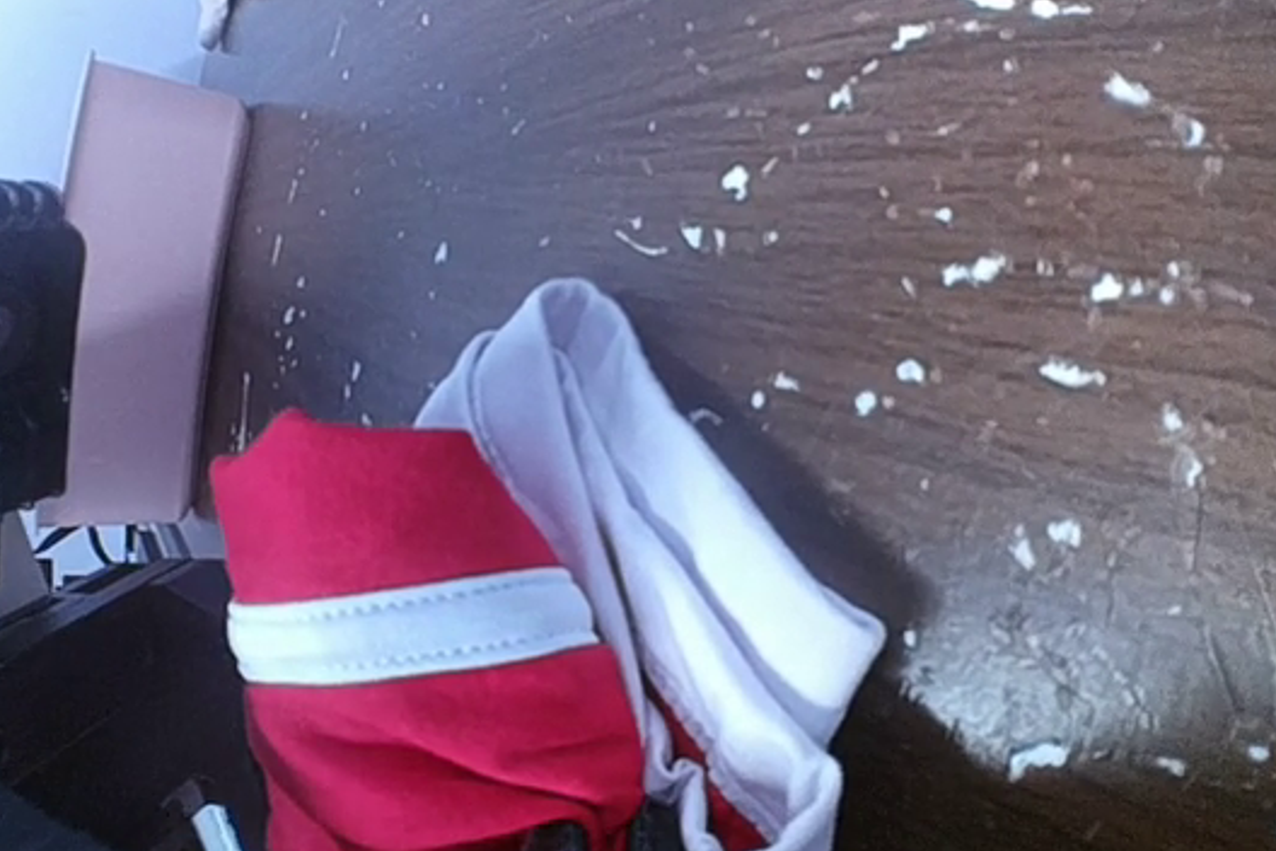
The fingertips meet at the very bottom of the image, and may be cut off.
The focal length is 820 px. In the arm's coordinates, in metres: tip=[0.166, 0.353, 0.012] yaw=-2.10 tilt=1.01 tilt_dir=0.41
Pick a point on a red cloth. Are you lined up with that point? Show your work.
Red cloth: pixel (412, 784)
Where the gripper would land if lowered vertically: (611, 834)
Gap right in the picture ≈ -0.007 m
Gap up in the picture ≈ 0.010 m
Picture right, in the arm's axes = (cos(yaw), sin(yaw)) = (cos(-2.10), sin(-2.10)) = (-0.505, -0.863)
Picture up, in the arm's axes = (-sin(yaw), cos(yaw)) = (0.863, -0.505)
Move = gap right × picture right + gap up × picture up = -0.007 × (-0.505, -0.863) + 0.010 × (0.863, -0.505) = (0.012, 0.001) m
Goal = tip + move = (0.166, 0.353) + (0.012, 0.001) = (0.178, 0.354) m
Distance to move = √(0.012² + 0.001²) = 0.012 m
Lined up (within 0.02 m)? 0.012 < 0.02, so yes
